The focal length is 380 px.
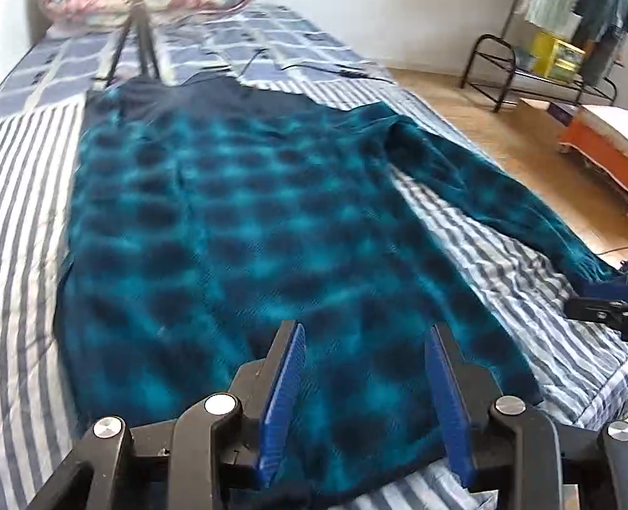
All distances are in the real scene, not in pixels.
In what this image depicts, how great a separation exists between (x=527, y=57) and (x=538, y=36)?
25.9 cm

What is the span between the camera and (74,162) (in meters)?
0.45

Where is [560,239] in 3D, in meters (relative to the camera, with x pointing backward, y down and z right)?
(-0.449, -0.018, 0.332)

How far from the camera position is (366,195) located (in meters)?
0.46

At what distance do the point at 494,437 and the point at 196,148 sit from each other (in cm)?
50.3

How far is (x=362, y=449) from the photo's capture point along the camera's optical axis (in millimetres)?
256

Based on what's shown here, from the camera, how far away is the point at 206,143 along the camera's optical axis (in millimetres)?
507

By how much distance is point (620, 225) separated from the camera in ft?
4.50

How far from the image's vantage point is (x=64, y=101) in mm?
585

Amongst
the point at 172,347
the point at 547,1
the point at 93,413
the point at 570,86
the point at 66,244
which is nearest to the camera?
the point at 93,413

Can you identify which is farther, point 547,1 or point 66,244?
point 547,1

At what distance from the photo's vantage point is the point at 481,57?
7.086 ft

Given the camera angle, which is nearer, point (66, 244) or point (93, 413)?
point (93, 413)

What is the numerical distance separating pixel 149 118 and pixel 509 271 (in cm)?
54.1

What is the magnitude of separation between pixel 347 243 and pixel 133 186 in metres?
0.24

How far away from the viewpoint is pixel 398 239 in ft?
1.36

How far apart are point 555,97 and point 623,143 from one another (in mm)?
1264

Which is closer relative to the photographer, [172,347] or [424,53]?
[172,347]

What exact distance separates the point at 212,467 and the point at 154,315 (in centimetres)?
25.5

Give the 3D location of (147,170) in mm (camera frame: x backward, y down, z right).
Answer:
(-406, -93, -191)

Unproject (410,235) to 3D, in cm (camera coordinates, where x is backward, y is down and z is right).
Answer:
(-41.9, -2.2, 10.6)

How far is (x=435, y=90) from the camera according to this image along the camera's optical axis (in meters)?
1.99

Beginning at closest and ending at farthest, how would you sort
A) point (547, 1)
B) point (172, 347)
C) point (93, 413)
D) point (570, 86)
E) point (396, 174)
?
1. point (93, 413)
2. point (172, 347)
3. point (396, 174)
4. point (547, 1)
5. point (570, 86)
